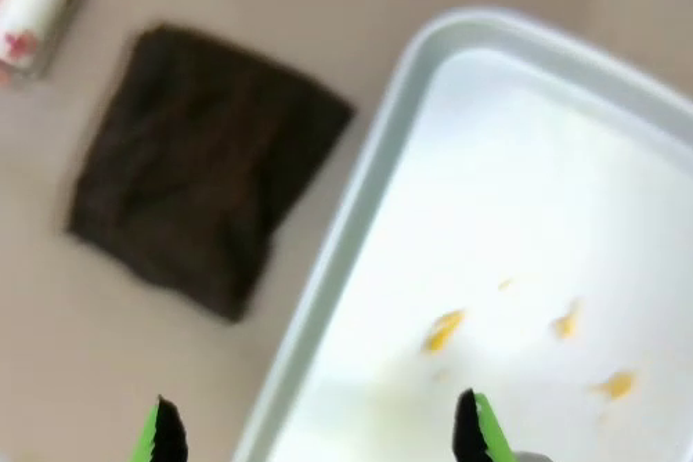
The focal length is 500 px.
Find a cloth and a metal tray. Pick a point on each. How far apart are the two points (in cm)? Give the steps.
Cloth: at (213, 136), depth: about 31.4 cm
Metal tray: at (534, 181), depth: about 27.6 cm
Offset in the image plane: about 19.8 cm
Depth offset = 31.4 - 27.6 = 3.8 cm
Straight-line distance = sqrt(offset in the image plane^2 + depth offset^2) = sqrt(19.8^2 + 3.8^2) = 20.2 cm
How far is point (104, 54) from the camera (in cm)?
34.7
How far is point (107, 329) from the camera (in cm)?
34.1
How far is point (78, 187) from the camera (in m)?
0.335
